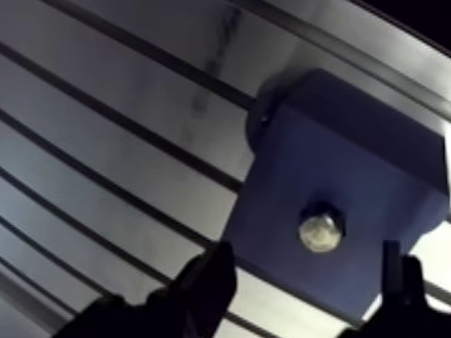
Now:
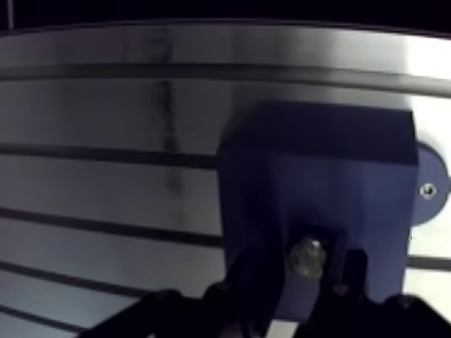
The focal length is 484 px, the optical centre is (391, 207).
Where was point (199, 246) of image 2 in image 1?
[194, 170]
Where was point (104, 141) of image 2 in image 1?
[151, 35]
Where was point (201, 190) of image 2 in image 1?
[222, 121]
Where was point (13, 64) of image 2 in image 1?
out of view
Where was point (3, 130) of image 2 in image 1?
out of view
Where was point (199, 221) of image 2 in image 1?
[207, 148]
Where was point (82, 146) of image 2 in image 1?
[126, 30]
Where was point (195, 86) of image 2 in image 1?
[263, 26]
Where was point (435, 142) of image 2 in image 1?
[449, 171]
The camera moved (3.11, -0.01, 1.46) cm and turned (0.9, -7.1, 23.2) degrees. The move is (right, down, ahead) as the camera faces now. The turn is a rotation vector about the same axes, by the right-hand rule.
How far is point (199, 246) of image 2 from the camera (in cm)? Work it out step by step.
Match in image 1: (194, 170)
Lens distortion: too large to triangulate
Depth ≈ 27.0 cm
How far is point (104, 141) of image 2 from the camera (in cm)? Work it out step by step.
Match in image 1: (151, 35)
Lens distortion: too large to triangulate
Depth ≈ 23.8 cm
